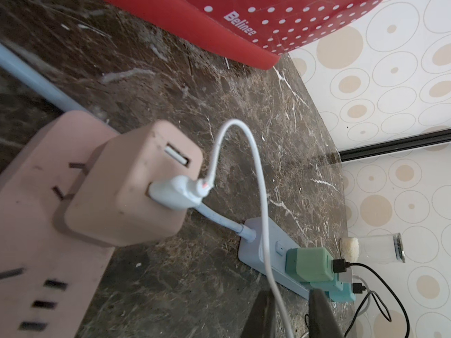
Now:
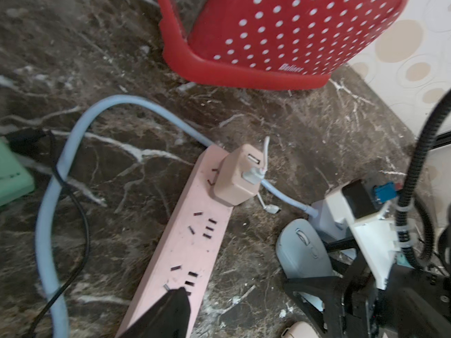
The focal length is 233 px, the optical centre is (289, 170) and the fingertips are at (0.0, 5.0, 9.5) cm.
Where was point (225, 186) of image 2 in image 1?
[100, 210]
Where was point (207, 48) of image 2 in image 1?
out of view
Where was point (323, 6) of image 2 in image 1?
out of view
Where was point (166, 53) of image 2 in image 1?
out of view
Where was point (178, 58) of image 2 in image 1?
out of view
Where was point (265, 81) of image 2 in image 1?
[201, 30]
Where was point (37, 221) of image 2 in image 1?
out of view
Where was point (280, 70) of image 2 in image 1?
[225, 20]
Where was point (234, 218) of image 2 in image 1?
[117, 258]
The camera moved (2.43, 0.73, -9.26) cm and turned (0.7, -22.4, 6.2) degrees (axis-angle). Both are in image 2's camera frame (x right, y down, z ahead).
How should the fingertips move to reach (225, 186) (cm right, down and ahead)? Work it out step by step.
Match in image 1: (100, 210)
Lens distortion: small
With the camera's turn undone = (100, 210) rotated by (-0.7, 22.4, -6.2) degrees = (223, 217)
Disparity in y = 217 − 186 = 31 px
Pixels from centre = 217 − 170 = 47 px
Depth = (focal length × move down − pixels from centre × move ahead) ÷ disparity = (233 × 0.73 − 47 × (-9.26)) ÷ 31 = (170.09 − (-435.22)) ÷ 31 = 605.31 ÷ 31 = 19.5 cm
Right of the camera = (x − centre x) × depth ÷ focal length = (225 − 289) × 19.5 ÷ 233 = -5.4 cm
Down from the camera = (y − centre y) × depth ÷ focal length = (186 − 170) × 19.5 ÷ 233 = 1.3 cm
Offset = (right, down, depth) − fingertips = (-5.4, 1.3, 19.5) − (0.0, 5.0, 9.5) = (-5.4, -3.7, 10.0) cm
Would closing now pinch that exact spot? no
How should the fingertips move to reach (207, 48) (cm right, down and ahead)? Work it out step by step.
Match in image 1: out of view, so can't triangulate
Depth by eye ≈ 22.0 cm
Right of the camera ≈ -7.7 cm
Down from the camera ≈ -10.9 cm
Offset = (right, down, depth) − fingertips = (-7.7, -10.9, 22.0) − (0.0, 5.0, 9.5) = (-7.7, -15.9, 12.5) cm
Would closing now pinch that exact spot? no
